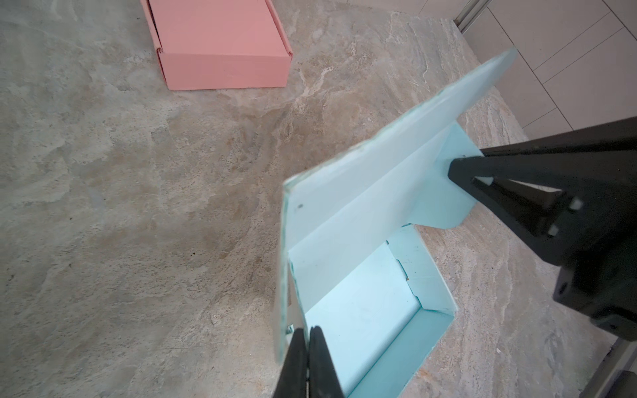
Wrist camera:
Estimate the camera's range to point 128,51. A rough figure will do.
Answer: Around 262mm.
Using depth, how far is point 280,78 from point 90,81? A rough figure will do.
Answer: Best guess: 208mm.
What's the spatial distance between point 65,238 and point 483,288? A rough figure will do.
Answer: About 481mm, straight-line.
